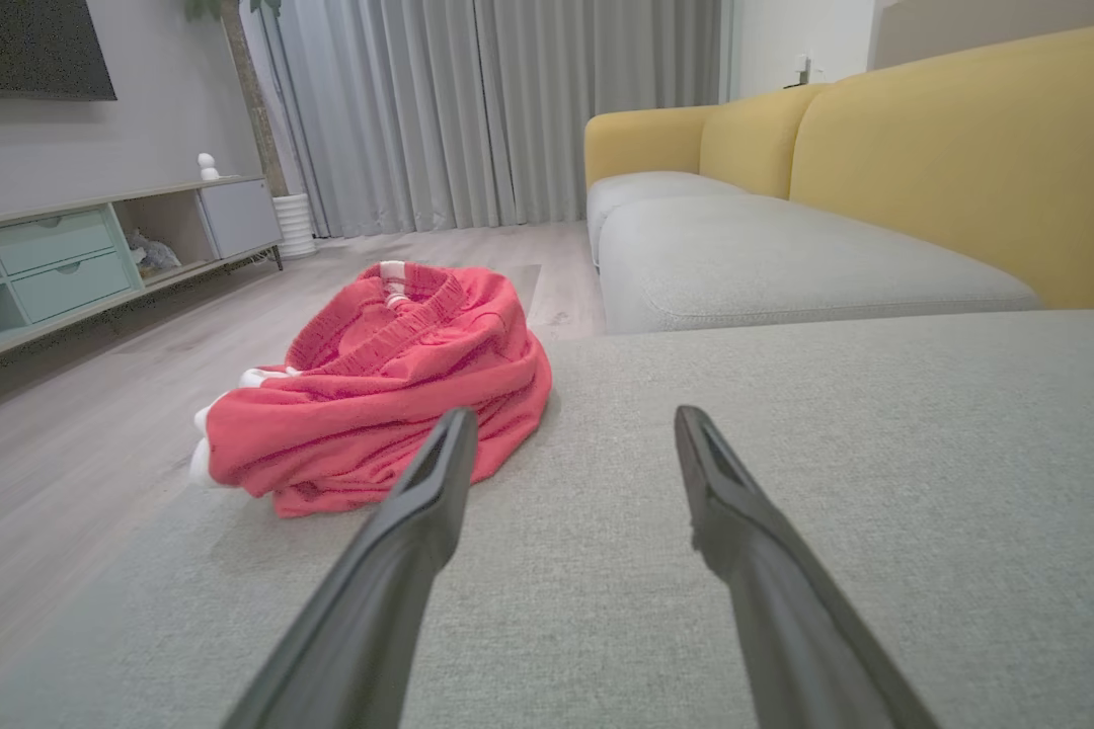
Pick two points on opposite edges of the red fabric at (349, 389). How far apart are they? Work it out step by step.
Physical size ≈ 19.0 cm
Opposite edges: (205, 421), (542, 348)
Size in the image = √((542 − 205)² + (421 − 348)²) = 345 px
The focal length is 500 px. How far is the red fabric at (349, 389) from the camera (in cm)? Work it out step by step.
Distance = focal length × physical size ÷ size in the image = 500 × 19.0 ÷ 345 = 27.5 cm
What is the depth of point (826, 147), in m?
1.334
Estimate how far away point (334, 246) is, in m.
3.342
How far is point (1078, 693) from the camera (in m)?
0.158
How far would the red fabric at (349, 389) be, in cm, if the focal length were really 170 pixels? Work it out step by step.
Distance = focal length × physical size ÷ size in the image = 170 × 19.0 ÷ 345 = 9.4 cm
